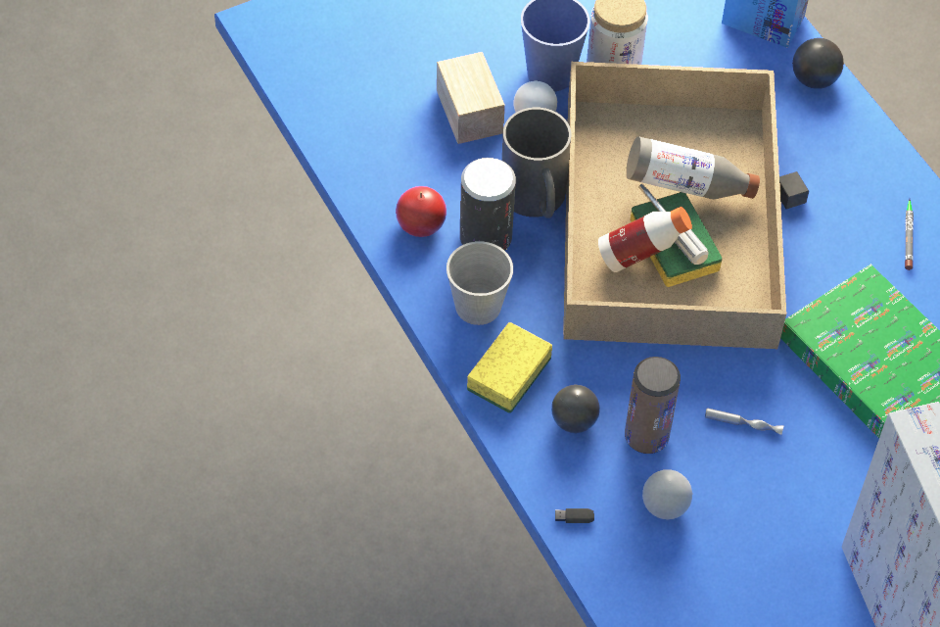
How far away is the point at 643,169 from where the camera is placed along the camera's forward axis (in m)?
2.60

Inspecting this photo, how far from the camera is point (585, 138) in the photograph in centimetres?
272.0

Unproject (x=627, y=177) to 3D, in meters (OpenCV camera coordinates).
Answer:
(0.197, -0.170, 2.625)

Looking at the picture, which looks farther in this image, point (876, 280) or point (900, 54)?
point (900, 54)

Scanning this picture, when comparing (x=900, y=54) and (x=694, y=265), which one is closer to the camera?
(x=694, y=265)

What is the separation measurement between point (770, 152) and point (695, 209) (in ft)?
0.39

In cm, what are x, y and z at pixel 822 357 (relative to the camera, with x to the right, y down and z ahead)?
(41.9, 5.2, 249.6)

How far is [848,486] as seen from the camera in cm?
243.7

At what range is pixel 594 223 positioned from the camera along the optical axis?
2642 millimetres

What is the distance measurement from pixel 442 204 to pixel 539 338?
0.22 metres

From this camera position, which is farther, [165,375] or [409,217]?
[165,375]

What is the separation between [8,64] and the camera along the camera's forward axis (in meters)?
3.88

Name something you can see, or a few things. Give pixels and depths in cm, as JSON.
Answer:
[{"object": "ball", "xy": [667, 494], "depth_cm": 236.5}, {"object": "cup", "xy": [479, 280], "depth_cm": 257.2}]

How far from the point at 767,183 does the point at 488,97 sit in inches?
14.64

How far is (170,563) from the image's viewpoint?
330.6 cm

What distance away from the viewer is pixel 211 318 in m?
3.57

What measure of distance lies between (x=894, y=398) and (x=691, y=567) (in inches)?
12.77

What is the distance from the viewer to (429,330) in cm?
254.8
